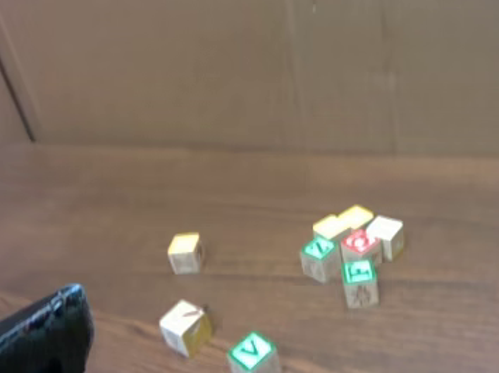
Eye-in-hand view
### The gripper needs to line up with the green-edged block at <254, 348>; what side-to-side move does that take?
Best guess: 0.045 m left.

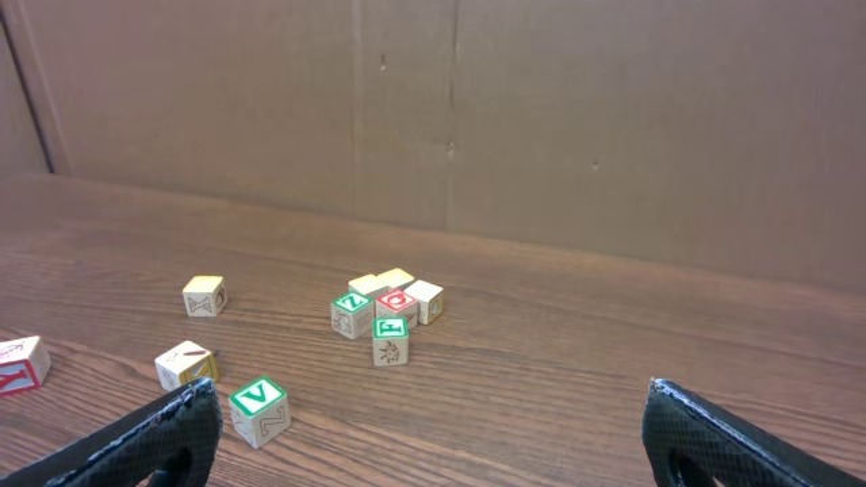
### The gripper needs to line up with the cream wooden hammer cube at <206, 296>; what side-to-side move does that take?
Best guess: 0.223 m left.

